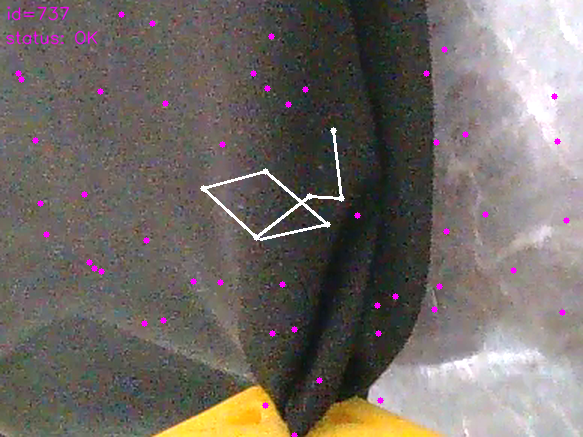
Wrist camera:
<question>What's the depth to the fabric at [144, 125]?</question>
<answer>133 millimeters</answer>
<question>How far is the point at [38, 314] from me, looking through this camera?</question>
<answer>171 millimeters</answer>
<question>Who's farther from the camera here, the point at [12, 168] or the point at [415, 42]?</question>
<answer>the point at [12, 168]</answer>
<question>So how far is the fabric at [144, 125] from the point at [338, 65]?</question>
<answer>53 millimeters</answer>
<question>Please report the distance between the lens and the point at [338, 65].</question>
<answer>99 millimeters</answer>
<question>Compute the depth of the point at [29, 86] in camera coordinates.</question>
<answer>156 millimeters</answer>
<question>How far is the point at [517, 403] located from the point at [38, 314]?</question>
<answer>131 millimeters</answer>
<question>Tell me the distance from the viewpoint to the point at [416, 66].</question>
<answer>99 millimeters</answer>
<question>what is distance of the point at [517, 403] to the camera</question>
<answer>107 millimeters</answer>
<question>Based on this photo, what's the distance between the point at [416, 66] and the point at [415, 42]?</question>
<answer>4 millimeters</answer>
